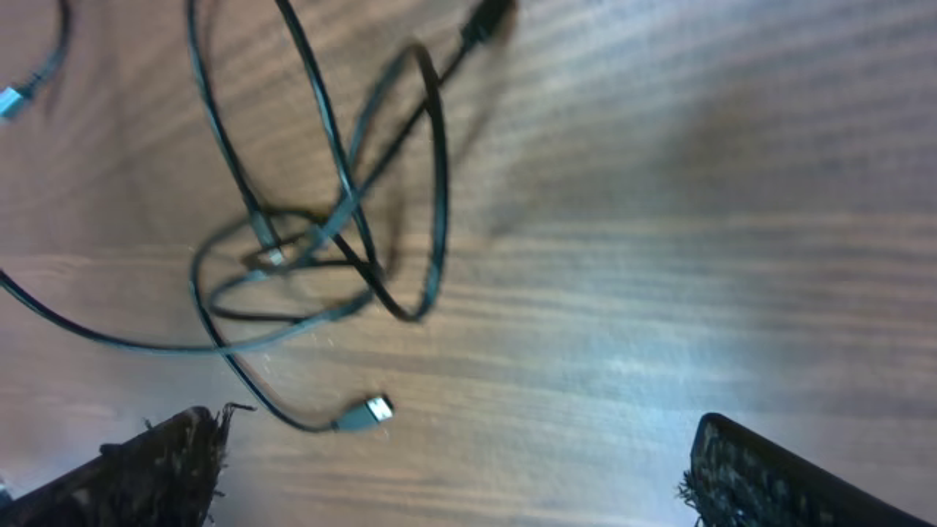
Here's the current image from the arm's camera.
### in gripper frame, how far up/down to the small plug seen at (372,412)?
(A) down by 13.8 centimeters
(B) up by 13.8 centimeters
(A)

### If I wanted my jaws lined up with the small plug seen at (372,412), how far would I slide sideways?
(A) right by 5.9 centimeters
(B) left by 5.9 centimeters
(B)

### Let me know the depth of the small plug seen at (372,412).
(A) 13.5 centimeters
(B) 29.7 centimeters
(B)

